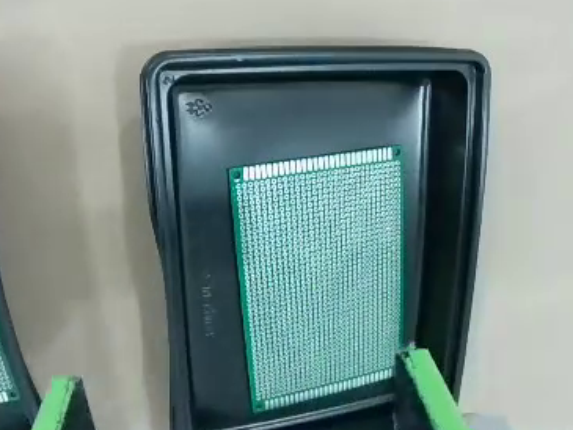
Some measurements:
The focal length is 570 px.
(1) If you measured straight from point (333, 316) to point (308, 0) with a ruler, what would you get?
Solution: About 14.1 cm
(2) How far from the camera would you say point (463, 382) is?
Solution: About 30.8 cm
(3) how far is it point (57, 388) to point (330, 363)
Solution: About 16.8 cm
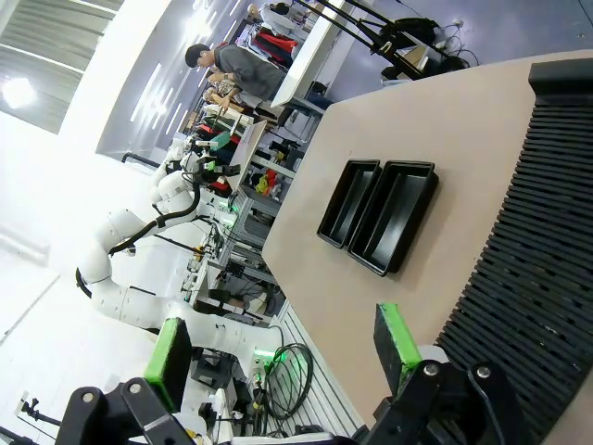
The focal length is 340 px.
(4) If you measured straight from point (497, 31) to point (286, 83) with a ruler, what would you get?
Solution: About 146.6 cm
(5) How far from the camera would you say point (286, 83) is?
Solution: About 222.3 cm
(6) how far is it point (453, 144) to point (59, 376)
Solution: About 338.6 cm
